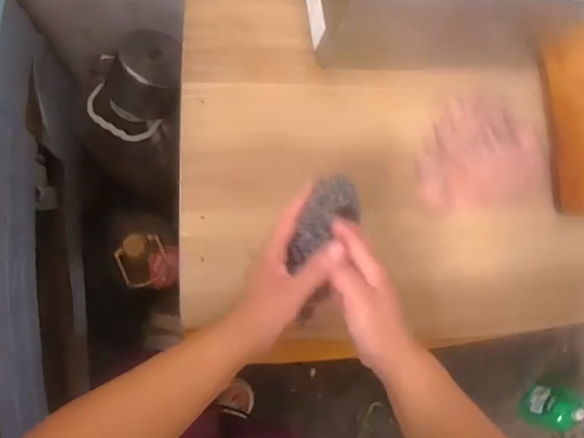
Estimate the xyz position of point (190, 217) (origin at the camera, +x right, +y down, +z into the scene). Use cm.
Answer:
(-10.4, -0.1, 51.5)

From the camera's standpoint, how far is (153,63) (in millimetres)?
782

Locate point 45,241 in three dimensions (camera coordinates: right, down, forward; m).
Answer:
(-0.491, 0.057, 0.926)

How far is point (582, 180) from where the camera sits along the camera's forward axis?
1.893ft

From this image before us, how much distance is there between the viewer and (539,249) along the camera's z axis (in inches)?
21.83

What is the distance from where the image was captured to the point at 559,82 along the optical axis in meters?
0.600

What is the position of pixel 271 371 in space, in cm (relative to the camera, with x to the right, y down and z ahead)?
(-4.7, 38.1, 121.8)

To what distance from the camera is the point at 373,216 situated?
0.548 m

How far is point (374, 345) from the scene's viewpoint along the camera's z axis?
0.377m

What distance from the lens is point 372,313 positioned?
381 millimetres

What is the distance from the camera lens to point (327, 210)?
42.2 cm

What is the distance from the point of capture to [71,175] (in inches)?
40.51
